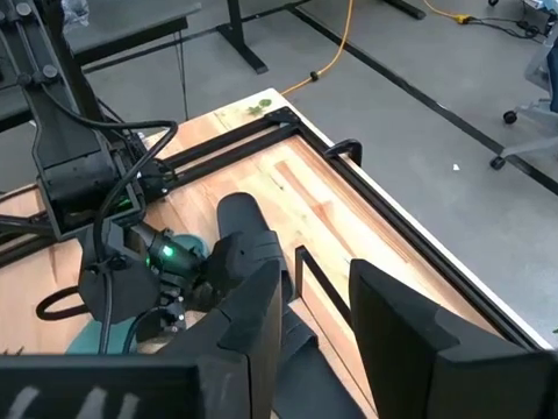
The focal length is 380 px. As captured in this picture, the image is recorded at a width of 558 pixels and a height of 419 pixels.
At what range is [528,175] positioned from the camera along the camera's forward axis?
74.38 inches

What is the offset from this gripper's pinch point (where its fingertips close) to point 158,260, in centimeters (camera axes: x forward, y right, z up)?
(26.0, -12.9, -3.1)

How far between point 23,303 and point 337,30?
2969mm

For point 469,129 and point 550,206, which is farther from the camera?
point 469,129

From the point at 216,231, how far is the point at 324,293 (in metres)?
0.24

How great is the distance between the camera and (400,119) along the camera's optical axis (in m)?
2.24

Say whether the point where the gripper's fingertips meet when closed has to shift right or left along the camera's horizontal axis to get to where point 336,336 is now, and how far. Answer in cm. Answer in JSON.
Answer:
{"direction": "right", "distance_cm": 6.5}

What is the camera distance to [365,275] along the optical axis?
93 millimetres

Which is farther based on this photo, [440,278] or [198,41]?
[198,41]

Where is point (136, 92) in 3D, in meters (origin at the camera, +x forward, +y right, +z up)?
(2.562, -0.963, 0.791)

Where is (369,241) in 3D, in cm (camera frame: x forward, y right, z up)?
(64.8, 15.5, -5.5)

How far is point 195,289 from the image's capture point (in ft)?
1.35

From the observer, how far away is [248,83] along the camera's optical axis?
258.8 centimetres

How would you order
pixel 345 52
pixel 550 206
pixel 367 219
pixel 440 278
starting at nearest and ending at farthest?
pixel 440 278, pixel 367 219, pixel 550 206, pixel 345 52

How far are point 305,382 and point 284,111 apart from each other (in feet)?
1.97

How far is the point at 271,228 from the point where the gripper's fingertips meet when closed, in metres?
0.57

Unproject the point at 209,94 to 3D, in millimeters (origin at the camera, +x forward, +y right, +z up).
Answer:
(2519, -459, 761)

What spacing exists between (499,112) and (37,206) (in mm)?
2386

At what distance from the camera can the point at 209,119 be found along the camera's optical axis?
0.88 meters

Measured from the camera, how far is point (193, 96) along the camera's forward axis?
2.52 meters

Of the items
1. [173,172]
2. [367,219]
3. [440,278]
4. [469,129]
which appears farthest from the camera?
[469,129]

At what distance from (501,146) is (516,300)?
3.096 feet

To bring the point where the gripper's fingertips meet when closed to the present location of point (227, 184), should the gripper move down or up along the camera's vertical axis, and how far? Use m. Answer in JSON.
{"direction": "up", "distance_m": 0.068}

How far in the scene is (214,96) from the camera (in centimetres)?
250.6

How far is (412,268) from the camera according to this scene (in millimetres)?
609

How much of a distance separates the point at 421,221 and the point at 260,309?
1808 millimetres

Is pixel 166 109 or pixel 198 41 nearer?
pixel 166 109
